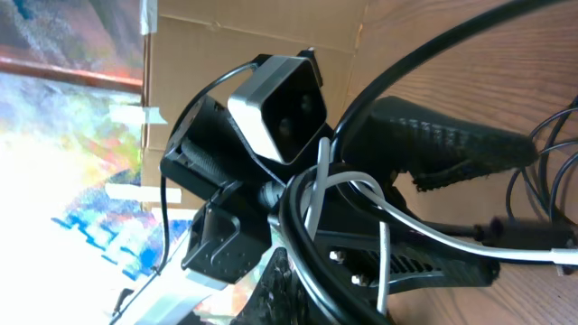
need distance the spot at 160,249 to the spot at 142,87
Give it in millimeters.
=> About 547 millimeters.
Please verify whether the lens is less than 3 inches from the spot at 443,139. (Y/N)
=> N.
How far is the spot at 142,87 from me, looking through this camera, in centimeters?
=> About 84 centimeters.
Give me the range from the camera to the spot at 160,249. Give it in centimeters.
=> About 101 centimeters.
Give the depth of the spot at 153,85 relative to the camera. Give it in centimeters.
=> About 84 centimeters.
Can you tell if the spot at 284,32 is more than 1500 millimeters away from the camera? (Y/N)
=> N.
